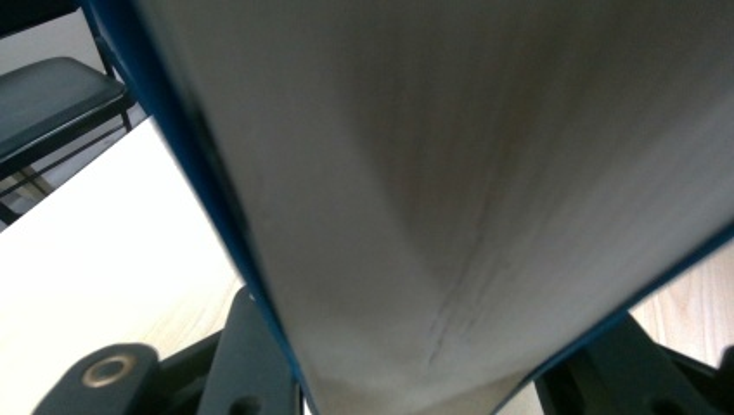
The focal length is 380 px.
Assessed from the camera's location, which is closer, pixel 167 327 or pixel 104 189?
pixel 167 327

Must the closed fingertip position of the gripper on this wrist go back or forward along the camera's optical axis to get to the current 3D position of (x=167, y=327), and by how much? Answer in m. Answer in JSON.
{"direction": "forward", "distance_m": 0.149}

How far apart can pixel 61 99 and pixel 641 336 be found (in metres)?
1.23

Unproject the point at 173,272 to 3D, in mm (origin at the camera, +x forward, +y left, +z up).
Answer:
(292, 151, -50)

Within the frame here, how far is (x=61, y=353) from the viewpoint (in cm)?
25.5

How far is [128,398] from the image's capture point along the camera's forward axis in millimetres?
55

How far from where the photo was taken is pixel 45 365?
251 millimetres

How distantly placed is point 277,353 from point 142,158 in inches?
15.72

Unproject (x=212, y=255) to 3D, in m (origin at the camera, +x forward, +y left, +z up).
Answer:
(0.302, 0.125, -0.038)

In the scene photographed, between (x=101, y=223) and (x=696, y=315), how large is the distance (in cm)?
46.5

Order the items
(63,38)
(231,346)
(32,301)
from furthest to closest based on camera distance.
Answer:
1. (63,38)
2. (32,301)
3. (231,346)

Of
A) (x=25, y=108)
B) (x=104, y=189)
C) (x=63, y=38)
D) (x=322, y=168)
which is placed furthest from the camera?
(x=63, y=38)

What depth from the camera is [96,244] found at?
0.32m

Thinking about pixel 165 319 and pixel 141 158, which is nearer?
pixel 165 319

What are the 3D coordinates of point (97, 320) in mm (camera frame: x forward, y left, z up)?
(270, 195, -82)

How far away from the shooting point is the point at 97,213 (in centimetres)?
34.0

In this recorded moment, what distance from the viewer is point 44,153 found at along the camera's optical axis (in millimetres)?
879

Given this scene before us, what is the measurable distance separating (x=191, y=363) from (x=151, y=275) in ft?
0.87

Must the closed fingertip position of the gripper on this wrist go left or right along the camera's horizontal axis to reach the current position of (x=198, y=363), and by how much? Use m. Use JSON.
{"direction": "left", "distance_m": 0.040}

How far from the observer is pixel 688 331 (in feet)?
0.79

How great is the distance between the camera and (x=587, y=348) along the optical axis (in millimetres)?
62

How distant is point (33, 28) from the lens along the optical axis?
1019 mm

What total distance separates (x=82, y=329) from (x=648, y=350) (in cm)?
32.9

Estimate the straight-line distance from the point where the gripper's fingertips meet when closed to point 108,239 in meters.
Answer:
0.31

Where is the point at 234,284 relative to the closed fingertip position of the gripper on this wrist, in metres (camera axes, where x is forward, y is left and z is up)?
(0.168, 0.109, -0.050)

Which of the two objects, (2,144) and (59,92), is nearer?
(2,144)

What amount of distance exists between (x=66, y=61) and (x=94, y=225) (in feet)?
3.49
